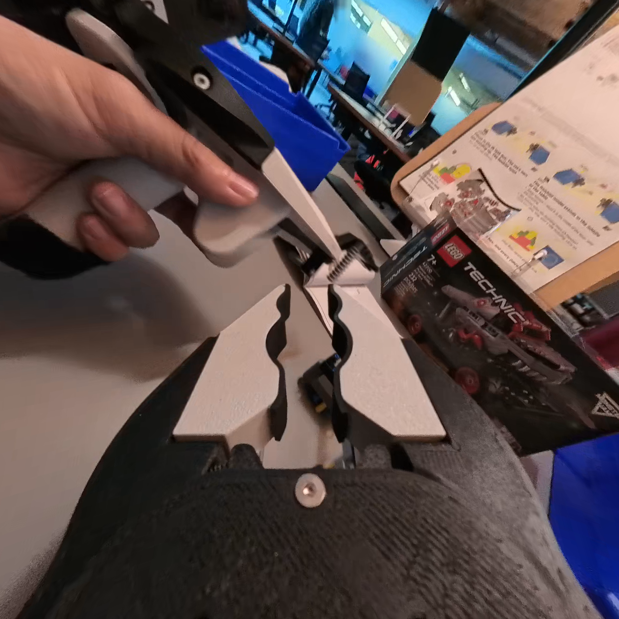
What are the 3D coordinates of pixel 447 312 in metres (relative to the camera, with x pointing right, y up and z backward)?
(0.183, -0.005, -0.346)

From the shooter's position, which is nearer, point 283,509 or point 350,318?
point 283,509

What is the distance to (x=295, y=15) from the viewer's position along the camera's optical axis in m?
3.927

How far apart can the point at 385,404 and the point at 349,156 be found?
3.029 metres

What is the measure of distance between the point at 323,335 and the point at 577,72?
60.1cm

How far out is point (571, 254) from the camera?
37.5 centimetres

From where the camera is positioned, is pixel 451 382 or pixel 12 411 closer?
pixel 451 382

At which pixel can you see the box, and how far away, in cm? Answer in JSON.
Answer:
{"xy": [486, 335], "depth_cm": 31.8}

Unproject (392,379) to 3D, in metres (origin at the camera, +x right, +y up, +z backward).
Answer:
(0.025, -0.021, -0.077)

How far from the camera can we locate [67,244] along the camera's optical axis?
12.4 centimetres

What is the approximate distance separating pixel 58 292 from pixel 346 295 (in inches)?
7.19

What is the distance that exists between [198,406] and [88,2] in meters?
0.164

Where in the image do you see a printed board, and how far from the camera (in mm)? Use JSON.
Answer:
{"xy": [535, 151], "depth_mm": 414}

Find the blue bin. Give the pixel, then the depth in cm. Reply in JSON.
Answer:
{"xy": [284, 110], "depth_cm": 35.9}

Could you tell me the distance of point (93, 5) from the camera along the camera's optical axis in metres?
0.105

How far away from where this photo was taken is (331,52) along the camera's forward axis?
4610 millimetres

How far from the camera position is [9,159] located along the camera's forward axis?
0.103m

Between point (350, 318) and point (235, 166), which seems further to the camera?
point (235, 166)

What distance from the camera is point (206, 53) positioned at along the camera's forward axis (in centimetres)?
42.1

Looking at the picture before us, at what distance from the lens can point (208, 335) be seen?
0.205m
